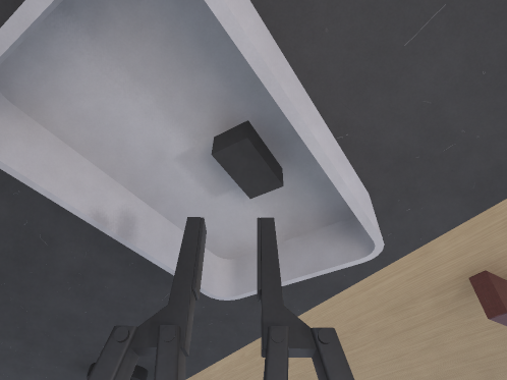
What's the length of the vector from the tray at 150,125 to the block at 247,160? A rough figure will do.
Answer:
Estimated: 6 centimeters.
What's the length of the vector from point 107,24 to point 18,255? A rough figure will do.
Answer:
Estimated: 24 centimeters.
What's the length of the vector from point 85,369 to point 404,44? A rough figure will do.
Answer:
Estimated: 62 centimeters.
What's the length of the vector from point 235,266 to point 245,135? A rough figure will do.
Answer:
Estimated: 14 centimeters.
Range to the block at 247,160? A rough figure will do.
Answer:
About 18 centimeters.
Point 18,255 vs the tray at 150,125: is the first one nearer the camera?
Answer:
no
